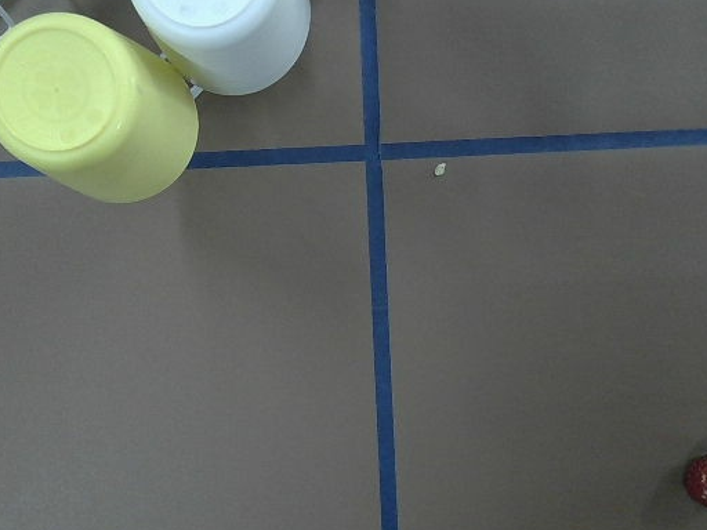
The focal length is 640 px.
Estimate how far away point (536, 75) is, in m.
0.379
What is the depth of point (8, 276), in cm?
38.9
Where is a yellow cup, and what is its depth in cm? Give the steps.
Position in the image: (80, 104)
Edges: (50, 177), (128, 40)
Size in pixels = √((128 − 50)² + (177 − 40)²) = 158 px
True size ≈ 5.8 cm
Distance = focal length × true size ÷ size in pixels = 640 × 5.8 ÷ 158 = 23.5 cm
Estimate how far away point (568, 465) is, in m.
0.382
